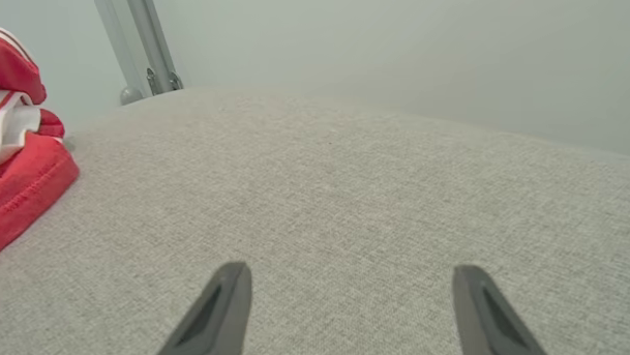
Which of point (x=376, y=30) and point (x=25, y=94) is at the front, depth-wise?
Point (x=25, y=94) sits closer.

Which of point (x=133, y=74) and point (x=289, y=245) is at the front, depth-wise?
Going with point (x=289, y=245).

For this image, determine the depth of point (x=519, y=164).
The camera is 27.1 cm from point (x=519, y=164).

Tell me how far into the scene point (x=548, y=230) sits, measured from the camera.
Approximately 20.6 cm.

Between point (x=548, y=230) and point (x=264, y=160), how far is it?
Roughly 16.9 cm.

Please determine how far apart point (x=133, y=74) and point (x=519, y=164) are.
Somewhere around 91.1 cm.

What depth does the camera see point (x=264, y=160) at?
I'd say 31.3 cm.

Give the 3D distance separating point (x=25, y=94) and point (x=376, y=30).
Estimated: 45.1 cm.

